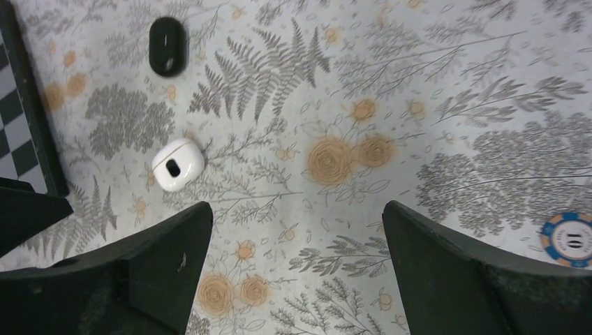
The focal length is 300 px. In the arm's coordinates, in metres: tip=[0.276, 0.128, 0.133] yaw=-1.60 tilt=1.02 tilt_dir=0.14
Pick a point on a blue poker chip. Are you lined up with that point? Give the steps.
Blue poker chip: at (569, 241)
Going straight down, the gripper lands at: (338, 207)
Offset right in the picture ≈ 0.173 m
Offset up in the picture ≈ -0.027 m
Picture right, in the arm's axes = (cos(yaw), sin(yaw)) = (cos(-1.60), sin(-1.60)) = (-0.029, -1.000)
Picture up, in the arm's axes = (-sin(yaw), cos(yaw)) = (1.000, -0.029)
Move = offset right · picture right + offset up · picture up = 0.173 · (-0.029, -1.000) + (-0.027) · (1.000, -0.029) = (-0.032, -0.172) m
New position = tip + move = (0.276, 0.128) + (-0.032, -0.172) = (0.244, -0.044) m
Distance to move = √((-0.032)² + (-0.172)²) = 0.175 m
Lined up (within 0.02 m)? 0.175 ≥ 0.02, so no
